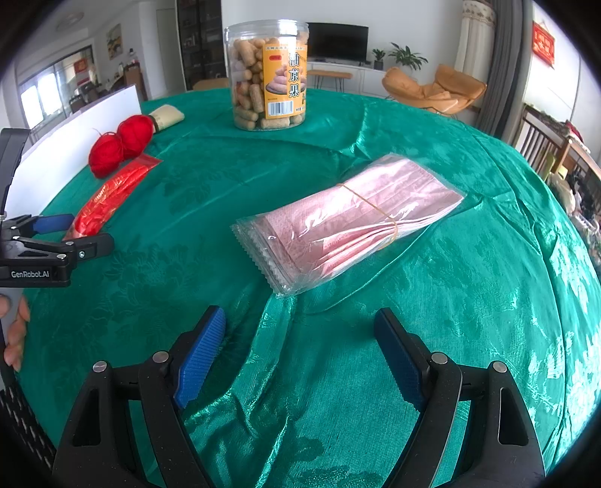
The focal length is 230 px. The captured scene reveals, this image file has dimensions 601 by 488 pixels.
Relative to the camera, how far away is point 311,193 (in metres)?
0.18

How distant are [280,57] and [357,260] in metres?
0.24

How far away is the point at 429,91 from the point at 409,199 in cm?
201.3

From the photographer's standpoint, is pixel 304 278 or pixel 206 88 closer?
pixel 304 278

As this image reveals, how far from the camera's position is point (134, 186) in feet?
0.58

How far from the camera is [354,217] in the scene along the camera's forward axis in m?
0.14

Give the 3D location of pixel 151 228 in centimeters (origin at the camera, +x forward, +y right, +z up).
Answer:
(16.0, -11.8, 1.6)

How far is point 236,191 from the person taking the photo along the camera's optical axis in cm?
18.6

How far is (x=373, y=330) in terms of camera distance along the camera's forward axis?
0.11 meters

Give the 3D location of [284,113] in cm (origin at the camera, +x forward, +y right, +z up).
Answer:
(25.6, -1.7, 17.0)

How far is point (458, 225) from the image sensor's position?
162 millimetres

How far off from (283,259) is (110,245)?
145mm

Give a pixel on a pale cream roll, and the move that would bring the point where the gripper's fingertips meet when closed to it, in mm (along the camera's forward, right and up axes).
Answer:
[167,116], offset (177, -224, 262)

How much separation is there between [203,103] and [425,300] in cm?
53.1

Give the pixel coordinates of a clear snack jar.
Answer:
(269, 75)

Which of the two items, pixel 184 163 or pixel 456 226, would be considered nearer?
pixel 456 226

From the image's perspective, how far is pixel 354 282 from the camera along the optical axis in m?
0.13

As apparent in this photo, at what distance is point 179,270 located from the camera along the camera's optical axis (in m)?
0.14

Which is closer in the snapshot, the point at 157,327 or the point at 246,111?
the point at 157,327
